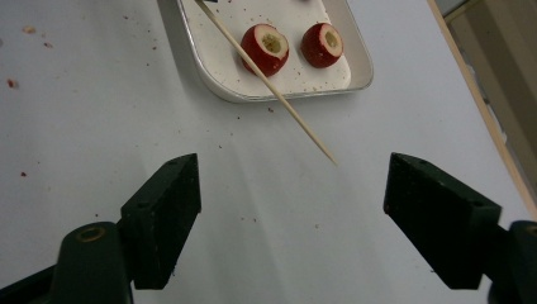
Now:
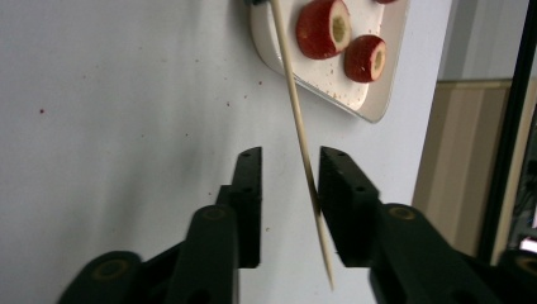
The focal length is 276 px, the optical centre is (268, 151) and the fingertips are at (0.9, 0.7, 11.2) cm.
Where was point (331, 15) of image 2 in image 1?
[257, 39]
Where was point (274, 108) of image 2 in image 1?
[262, 129]
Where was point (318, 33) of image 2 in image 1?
[256, 57]
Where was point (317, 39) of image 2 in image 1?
[259, 61]
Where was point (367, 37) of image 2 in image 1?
[310, 29]
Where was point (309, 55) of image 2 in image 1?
[264, 74]
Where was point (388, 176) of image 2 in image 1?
[432, 122]
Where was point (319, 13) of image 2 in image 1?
[249, 44]
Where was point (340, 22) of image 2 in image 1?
[270, 37]
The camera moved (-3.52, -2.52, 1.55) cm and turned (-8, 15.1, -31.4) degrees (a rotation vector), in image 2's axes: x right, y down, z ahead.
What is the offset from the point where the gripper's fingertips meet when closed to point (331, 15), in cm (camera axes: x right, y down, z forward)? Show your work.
In image 1: (257, 39)
Lens distortion: small
With the camera's turn undone = (257, 39) rotated by (8, -15.1, 31.4) degrees = (260, -18)
Shift in x = 260 − 331 = -71 px
Pixels from centre = 260 − 268 = -8 px
Depth = (focal length × move right − pixels from centre × move ahead) ÷ shift = (276 × (-3.52) − (-8) × 1.55) ÷ (-71) = (-971.52 − (-12.4)) ÷ (-71) = -959.12 ÷ (-71) = 13.5 cm
Right of the camera = (x − centre x) × depth ÷ focal length = (331 − 268) × 13.5 ÷ 276 = 3.1 cm
Down from the camera = (y − centre y) × depth ÷ focal length = (15 − 151) × 13.5 ÷ 276 = -6.7 cm
Offset = (right, down, depth) − fingertips = (3.1, -6.7, 13.5) − (0.9, 0.7, 11.2) = (2.2, -7.4, 2.3) cm
Between the fingers? no
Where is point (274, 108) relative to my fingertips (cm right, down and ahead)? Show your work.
In image 1: (262, 129)
Lens distortion: small
With the camera's turn undone = (262, 129) rotated by (8, -15.1, 31.4) degrees = (214, 70)
Shift in x = 214 − 274 = -60 px
Pixels from centre = 214 − 268 = -54 px
Depth = (focal length × move right − pixels from centre × move ahead) ÷ shift = (276 × (-3.52) − (-54) × 1.55) ÷ (-60) = (-971.52 − (-83.7)) ÷ (-60) = -887.82 ÷ (-60) = 14.8 cm
Right of the camera = (x − centre x) × depth ÷ focal length = (274 − 268) × 14.8 ÷ 276 = 0.3 cm
Down from the camera = (y − centre y) × depth ÷ focal length = (108 − 151) × 14.8 ÷ 276 = -2.3 cm
Offset = (right, down, depth) − fingertips = (0.3, -2.3, 14.8) − (0.9, 0.7, 11.2) = (-0.6, -3.0, 3.6) cm
Between the fingers? no
